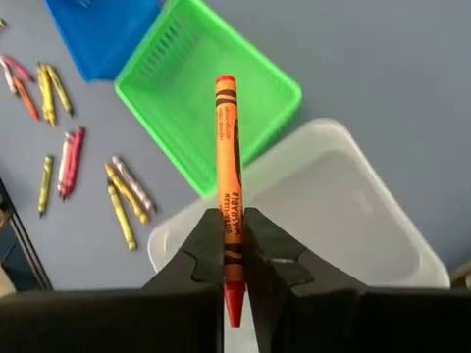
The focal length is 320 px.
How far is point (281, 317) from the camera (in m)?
0.065
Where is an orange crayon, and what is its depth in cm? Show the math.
Pixel: (228, 142)
Endpoints: (223, 75), (236, 326)
Size in pixels = √((236 − 223)² + (326 − 75)²) = 251 px
Real size ≈ 8.7 cm
Depth = focal length × real size ÷ size in pixels = 320 × 8.7 ÷ 251 = 11.1 cm
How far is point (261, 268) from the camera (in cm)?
7.6
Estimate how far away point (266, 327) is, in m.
0.076
